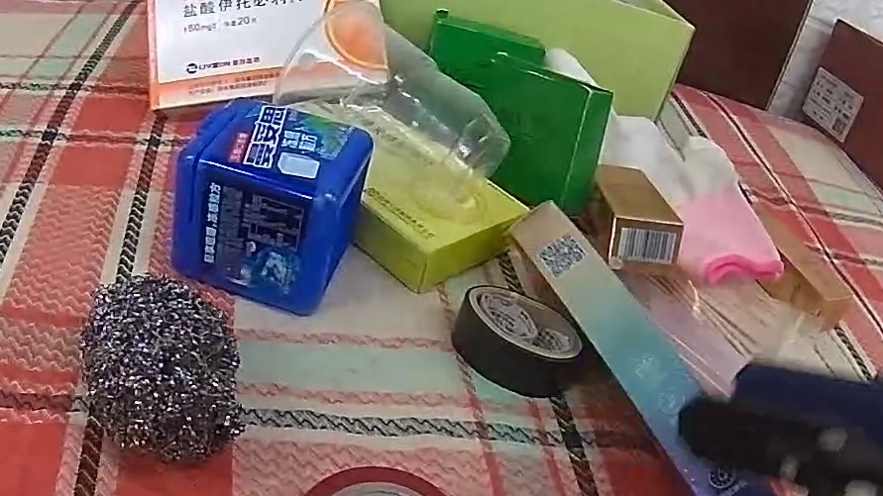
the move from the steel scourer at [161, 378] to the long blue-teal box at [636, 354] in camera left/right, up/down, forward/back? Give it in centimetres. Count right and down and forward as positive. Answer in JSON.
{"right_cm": 13.8, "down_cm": -0.6, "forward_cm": 4.7}
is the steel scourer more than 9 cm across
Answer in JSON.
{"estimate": false}
